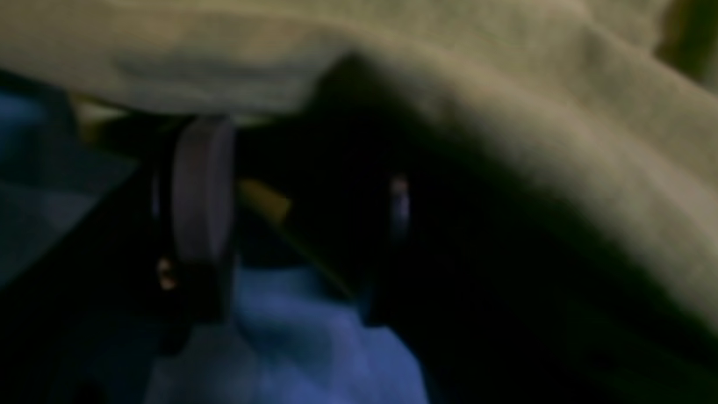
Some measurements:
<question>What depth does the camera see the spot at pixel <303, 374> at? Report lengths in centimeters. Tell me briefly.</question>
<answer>The spot at pixel <303, 374> lies at roughly 13 cm from the camera.</answer>
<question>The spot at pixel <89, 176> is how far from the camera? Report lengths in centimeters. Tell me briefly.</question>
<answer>The spot at pixel <89, 176> appears at a camera distance of 11 cm.</answer>
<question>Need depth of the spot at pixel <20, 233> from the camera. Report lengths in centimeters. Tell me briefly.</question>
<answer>The distance from the camera to the spot at pixel <20, 233> is 10 cm.</answer>
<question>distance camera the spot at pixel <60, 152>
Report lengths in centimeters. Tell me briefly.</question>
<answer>Relative to the camera, the spot at pixel <60, 152> sits at a depth of 11 cm.</answer>
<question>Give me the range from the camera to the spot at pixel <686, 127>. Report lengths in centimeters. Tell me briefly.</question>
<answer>The camera is separated from the spot at pixel <686, 127> by 12 cm.</answer>
